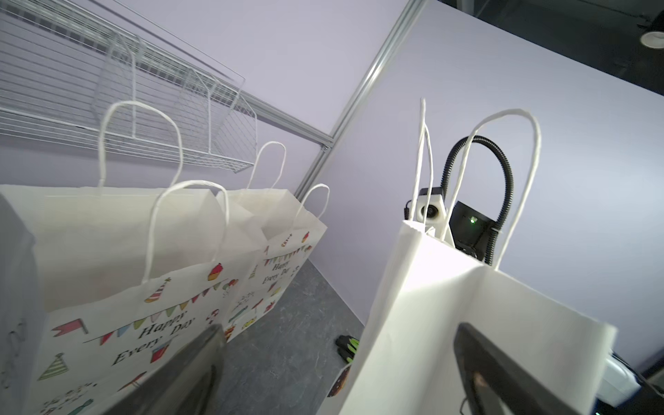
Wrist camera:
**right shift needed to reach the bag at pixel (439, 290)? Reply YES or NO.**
YES

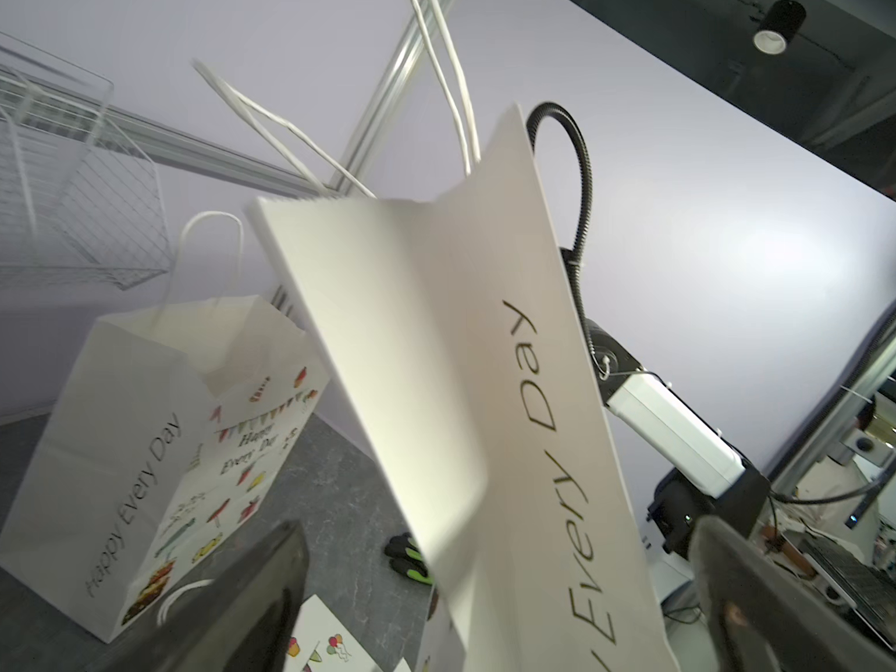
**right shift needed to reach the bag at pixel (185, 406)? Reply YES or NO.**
NO

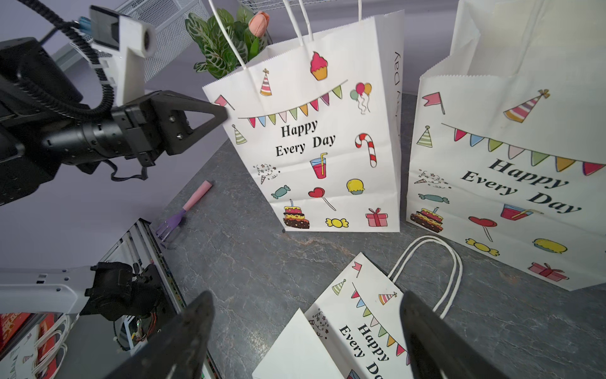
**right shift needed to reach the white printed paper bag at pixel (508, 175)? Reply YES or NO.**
YES

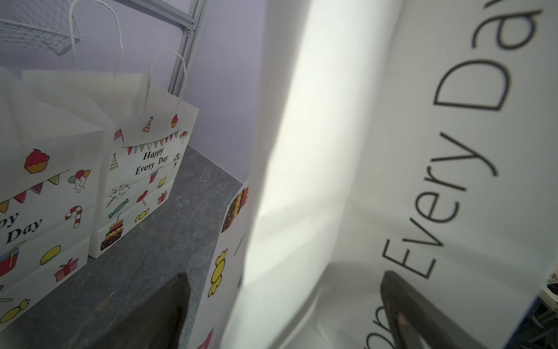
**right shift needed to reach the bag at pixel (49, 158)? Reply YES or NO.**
NO

